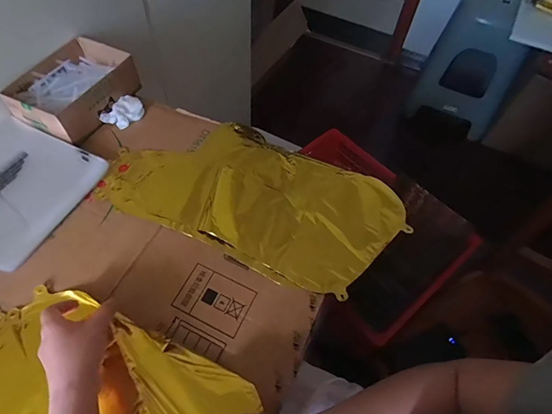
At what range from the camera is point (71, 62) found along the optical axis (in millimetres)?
647

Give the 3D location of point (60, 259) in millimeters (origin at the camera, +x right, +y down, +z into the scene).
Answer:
(-292, 72, 479)

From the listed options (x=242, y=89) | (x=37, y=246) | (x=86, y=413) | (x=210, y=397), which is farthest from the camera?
(x=242, y=89)

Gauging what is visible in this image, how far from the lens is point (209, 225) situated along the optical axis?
510mm

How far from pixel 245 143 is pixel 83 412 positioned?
0.43 metres

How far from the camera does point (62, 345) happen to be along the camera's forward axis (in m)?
0.34

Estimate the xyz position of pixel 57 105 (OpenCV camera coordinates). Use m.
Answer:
(-0.354, -0.165, 0.574)

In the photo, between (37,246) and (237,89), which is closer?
(37,246)

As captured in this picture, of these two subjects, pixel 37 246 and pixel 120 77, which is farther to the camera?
pixel 120 77

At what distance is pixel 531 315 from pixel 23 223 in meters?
1.06

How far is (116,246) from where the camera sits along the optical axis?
0.49m

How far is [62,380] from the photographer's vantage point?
0.32m

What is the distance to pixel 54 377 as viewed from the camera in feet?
1.06

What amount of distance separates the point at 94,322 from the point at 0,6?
52.6 centimetres

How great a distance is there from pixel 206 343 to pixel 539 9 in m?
1.94

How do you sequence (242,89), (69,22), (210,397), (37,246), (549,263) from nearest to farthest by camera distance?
(210,397) → (37,246) → (69,22) → (549,263) → (242,89)

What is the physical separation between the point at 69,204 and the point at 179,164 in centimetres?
17.0

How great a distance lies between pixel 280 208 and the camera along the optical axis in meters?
0.54

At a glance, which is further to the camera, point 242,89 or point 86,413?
point 242,89

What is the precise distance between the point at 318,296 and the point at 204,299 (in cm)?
14.7

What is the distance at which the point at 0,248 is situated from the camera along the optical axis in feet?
1.55

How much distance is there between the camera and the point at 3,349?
409 millimetres

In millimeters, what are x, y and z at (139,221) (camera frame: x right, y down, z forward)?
(-196, 21, 515)
